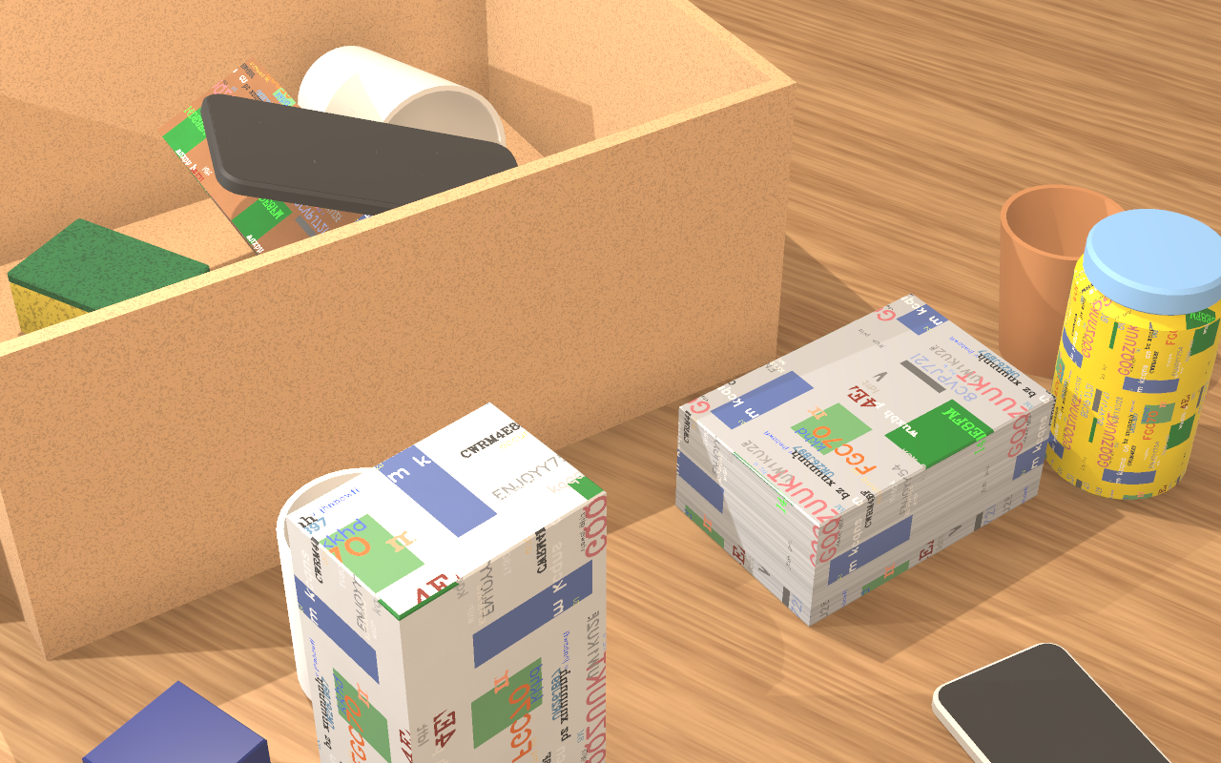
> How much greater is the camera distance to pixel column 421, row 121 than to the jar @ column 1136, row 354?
approx. 9.3 inches
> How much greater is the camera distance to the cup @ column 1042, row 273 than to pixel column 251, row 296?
approx. 6.2 inches
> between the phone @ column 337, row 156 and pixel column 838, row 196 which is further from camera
pixel column 838, row 196
